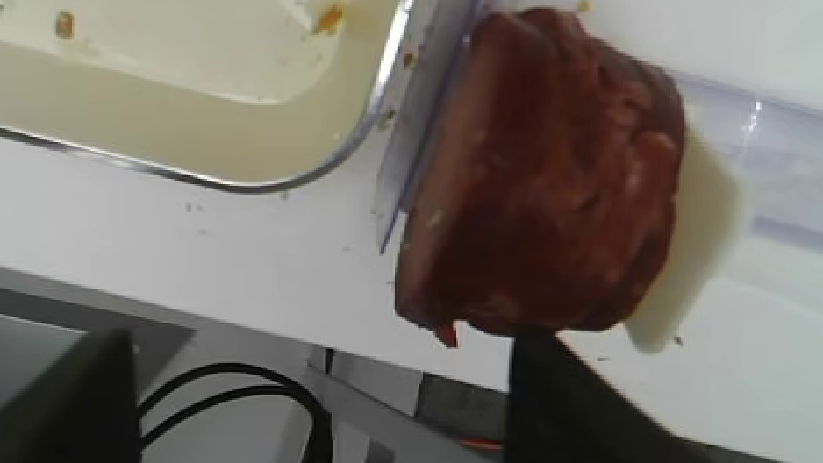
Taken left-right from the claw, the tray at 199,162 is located 1.1 in to the left.
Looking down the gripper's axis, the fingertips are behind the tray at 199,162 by 3.2 in.
